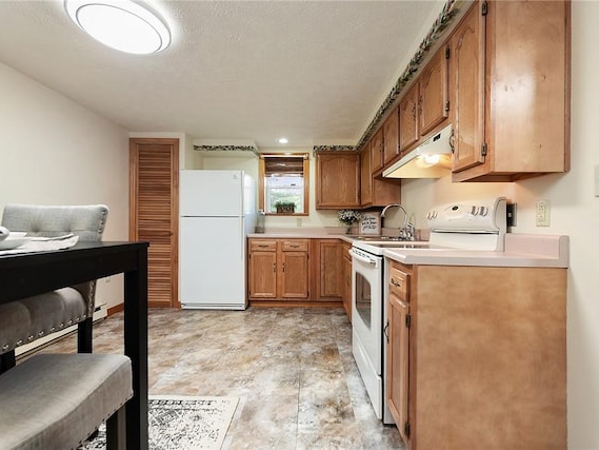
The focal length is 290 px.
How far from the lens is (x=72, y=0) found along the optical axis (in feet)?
4.66

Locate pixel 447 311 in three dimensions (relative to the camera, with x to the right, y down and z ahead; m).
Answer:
(0.60, 0.35, 1.21)

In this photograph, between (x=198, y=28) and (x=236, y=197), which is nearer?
(x=198, y=28)

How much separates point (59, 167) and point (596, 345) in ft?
12.3

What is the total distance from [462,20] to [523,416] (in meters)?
1.74

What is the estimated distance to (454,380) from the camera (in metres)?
1.19

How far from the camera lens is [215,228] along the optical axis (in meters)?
3.55

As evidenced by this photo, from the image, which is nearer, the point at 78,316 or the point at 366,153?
the point at 78,316

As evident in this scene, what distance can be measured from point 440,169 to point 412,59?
783 millimetres

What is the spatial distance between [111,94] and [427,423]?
3.32 metres

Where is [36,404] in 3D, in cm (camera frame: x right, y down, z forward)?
(-64, 44, 68)

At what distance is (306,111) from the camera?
3.00 meters

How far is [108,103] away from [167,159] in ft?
3.17

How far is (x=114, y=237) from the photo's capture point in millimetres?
3314

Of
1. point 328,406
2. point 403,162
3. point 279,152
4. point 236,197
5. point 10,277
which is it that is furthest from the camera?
point 279,152

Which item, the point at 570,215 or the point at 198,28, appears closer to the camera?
the point at 570,215

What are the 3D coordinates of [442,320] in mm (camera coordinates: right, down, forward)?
(579, 389, 1205)

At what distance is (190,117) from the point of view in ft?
10.5

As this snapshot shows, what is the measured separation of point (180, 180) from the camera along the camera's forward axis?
3.57m

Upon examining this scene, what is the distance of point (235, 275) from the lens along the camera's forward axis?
11.7ft

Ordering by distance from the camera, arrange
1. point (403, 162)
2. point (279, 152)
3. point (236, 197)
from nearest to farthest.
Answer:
point (403, 162) → point (236, 197) → point (279, 152)

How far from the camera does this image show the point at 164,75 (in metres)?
2.26

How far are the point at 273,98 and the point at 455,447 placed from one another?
2.70m
